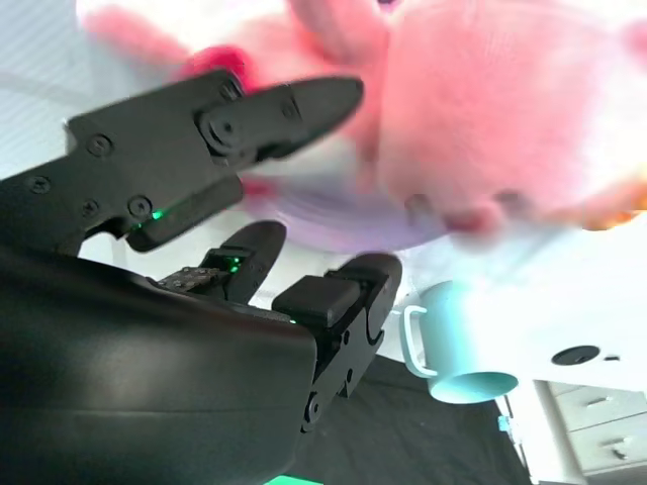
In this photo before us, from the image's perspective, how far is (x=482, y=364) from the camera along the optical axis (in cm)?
33.1

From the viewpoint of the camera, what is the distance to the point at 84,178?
2.78 inches

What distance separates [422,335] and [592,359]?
0.312 m

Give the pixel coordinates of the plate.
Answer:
[344, 216]

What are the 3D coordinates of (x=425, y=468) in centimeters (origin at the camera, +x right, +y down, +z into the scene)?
(20.6, 46.6, 82.5)

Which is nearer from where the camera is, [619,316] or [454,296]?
[454,296]

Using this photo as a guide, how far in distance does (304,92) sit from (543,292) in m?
0.406

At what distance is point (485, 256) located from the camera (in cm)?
37.1

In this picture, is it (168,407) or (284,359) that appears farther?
(284,359)

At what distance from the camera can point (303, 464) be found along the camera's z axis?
2.354 ft

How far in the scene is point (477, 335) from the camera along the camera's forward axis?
13.75 inches

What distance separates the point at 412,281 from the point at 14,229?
372mm

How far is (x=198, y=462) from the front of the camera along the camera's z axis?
0.214 feet

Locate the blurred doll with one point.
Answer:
[485, 111]

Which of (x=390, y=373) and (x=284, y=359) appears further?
(x=390, y=373)

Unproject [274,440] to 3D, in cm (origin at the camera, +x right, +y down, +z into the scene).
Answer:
(-1.0, 3.9, 8.0)

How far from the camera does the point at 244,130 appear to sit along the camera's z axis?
9.4 centimetres

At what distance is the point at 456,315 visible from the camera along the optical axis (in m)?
0.368

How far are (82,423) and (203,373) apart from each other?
0.018 m
